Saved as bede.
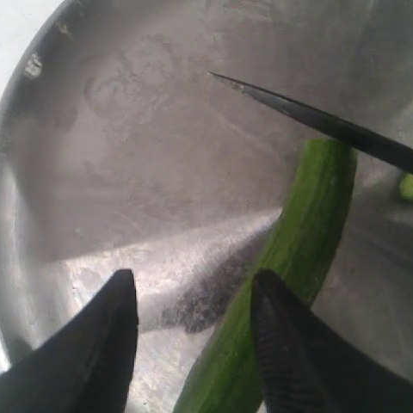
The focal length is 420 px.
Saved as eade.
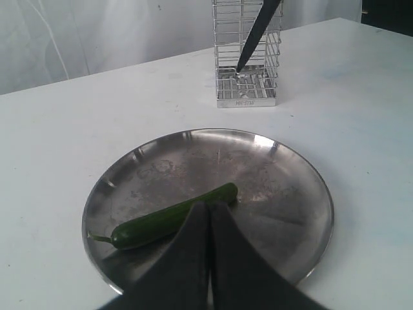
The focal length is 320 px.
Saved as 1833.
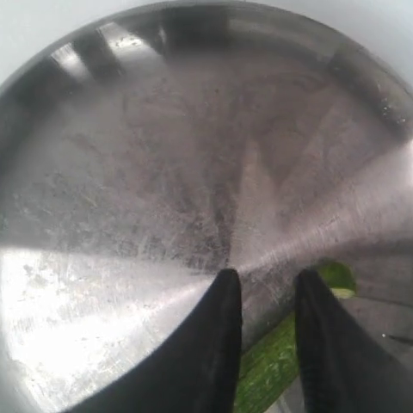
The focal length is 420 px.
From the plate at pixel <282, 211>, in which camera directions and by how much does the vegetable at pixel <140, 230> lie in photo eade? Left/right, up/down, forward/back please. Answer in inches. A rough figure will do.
5 inches to the left, then 0 inches down, then 1 inch back

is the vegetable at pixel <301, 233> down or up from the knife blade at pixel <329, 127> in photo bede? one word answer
Down

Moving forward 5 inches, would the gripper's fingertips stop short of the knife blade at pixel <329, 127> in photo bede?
No

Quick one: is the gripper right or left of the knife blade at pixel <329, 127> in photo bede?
Left

